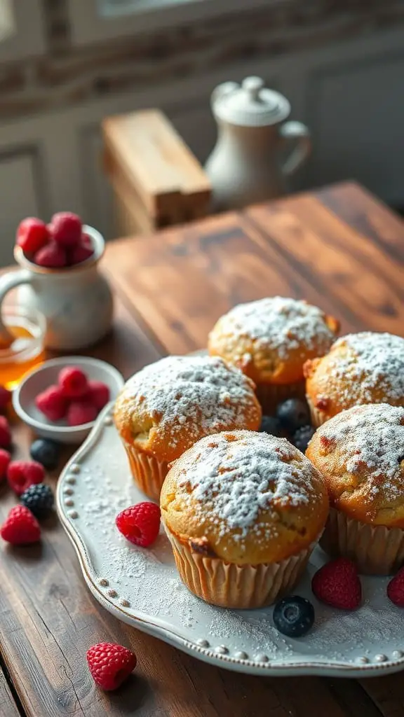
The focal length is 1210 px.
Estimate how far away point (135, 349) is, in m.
0.725
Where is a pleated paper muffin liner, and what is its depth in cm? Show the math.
Location: (236, 577)
Opposite edges: (177, 570), (295, 583)
Apparent size = √((295 − 177)² + (583 − 570)²) = 119 px
Physical size ≈ 5.4 cm
Depth = focal length × physical size ÷ apparent size = 1210 × 5.4 ÷ 119 = 54.9 cm
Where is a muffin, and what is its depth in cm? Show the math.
Location: (242, 517)
Opposite edges: (232, 606), (252, 432)
Apparent size = √((252 − 232)² + (606 − 432)²) = 175 px
Physical size ≈ 7.9 cm
Depth = focal length × physical size ÷ apparent size = 1210 × 7.9 ÷ 175 = 54.6 cm
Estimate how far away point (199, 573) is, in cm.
54.9
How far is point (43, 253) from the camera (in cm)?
69.3
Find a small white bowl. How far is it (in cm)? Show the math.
Location: (50, 378)
Opposite edges: (22, 419), (111, 365)
Apparent size = √((111 − 22)² + (419 − 365)²) = 104 px
Physical size ≈ 5.9 cm
Depth = focal length × physical size ÷ apparent size = 1210 × 5.9 ÷ 104 = 68.6 cm
